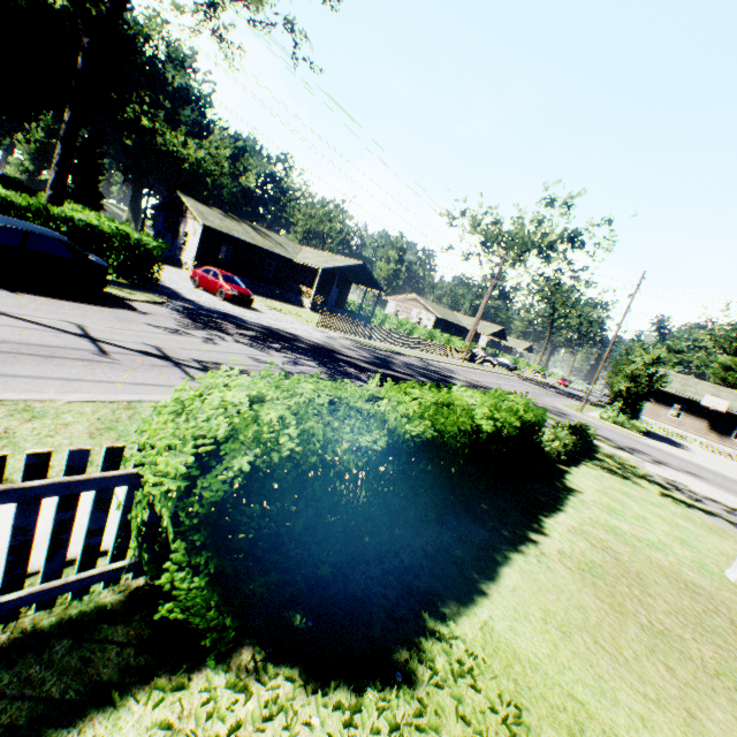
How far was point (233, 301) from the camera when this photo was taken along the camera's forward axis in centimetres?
2186

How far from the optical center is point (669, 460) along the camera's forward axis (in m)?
21.2

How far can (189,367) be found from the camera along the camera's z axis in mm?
8539

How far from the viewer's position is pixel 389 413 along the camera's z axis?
400 centimetres

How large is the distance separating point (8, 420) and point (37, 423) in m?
0.26

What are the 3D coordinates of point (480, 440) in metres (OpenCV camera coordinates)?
(1.74, 1.11, 5.70)

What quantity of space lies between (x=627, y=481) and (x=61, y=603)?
1474 centimetres

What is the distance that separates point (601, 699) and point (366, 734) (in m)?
2.46

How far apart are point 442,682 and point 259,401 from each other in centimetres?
281

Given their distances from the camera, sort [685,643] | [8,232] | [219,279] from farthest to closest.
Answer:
[219,279]
[8,232]
[685,643]

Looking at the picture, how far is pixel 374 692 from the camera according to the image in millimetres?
2729

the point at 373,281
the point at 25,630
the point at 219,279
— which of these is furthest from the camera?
the point at 373,281

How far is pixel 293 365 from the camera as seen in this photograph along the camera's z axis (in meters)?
12.2

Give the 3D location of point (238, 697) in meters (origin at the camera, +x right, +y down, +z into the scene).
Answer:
(-0.87, 2.20, 2.47)

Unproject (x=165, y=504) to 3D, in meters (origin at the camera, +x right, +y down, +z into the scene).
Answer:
(-1.35, 0.90, 2.44)

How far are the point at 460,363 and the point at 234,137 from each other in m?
74.8

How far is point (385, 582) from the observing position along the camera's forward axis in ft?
12.7

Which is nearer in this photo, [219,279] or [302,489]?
[302,489]

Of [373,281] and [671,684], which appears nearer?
[671,684]

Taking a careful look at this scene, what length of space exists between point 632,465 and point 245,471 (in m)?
18.0

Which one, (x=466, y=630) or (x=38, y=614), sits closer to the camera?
(x=38, y=614)

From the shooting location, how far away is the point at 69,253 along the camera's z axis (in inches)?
429

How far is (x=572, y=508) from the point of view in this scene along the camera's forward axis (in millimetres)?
8141
